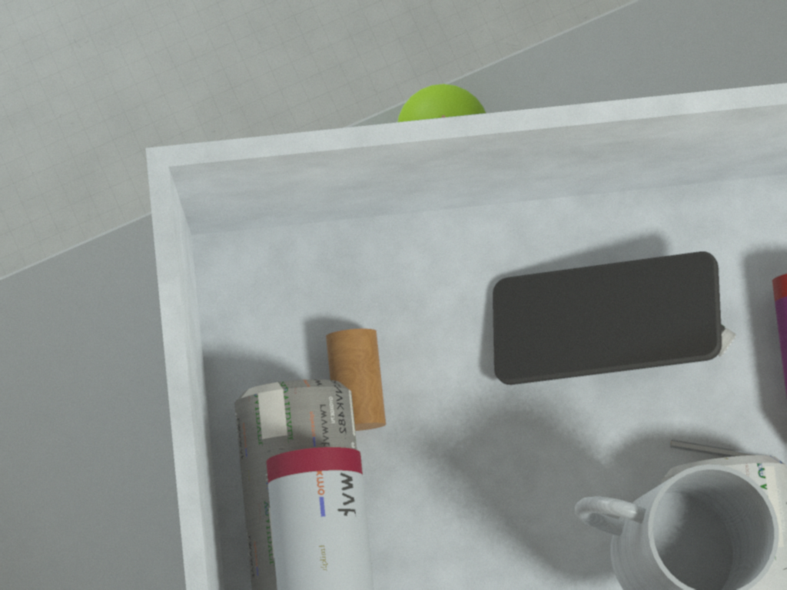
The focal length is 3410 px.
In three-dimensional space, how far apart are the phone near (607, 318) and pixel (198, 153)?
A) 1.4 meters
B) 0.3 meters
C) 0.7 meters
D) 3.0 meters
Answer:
B
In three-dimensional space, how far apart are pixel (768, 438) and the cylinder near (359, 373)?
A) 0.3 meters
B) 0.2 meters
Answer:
A
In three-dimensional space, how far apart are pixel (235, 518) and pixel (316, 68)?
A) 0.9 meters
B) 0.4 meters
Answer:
A
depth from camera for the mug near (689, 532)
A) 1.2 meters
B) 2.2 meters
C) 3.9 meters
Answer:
B
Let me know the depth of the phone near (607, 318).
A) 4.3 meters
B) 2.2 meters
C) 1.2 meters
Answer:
B
